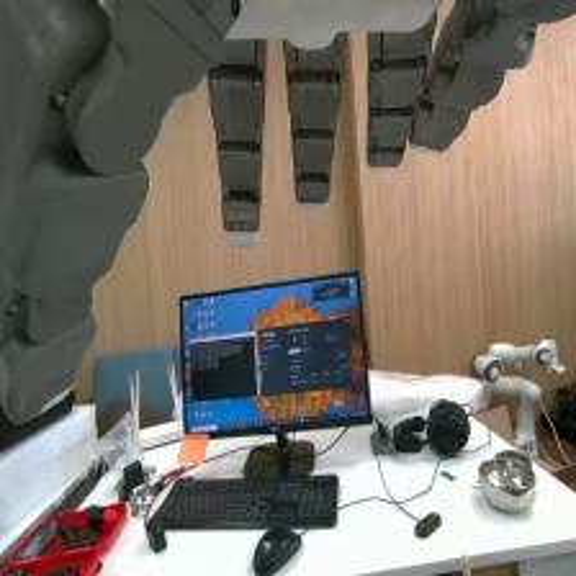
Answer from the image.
1. Is it false that the monitor is smaller than the shiny metal bowl at (507, 482) in real life?
(A) no
(B) yes
(B)
2. Which of the shiny metal bowl at (507, 482) or the monitor could be photographed in full against the smaller backdrop?
(A) the shiny metal bowl
(B) the monitor
(A)
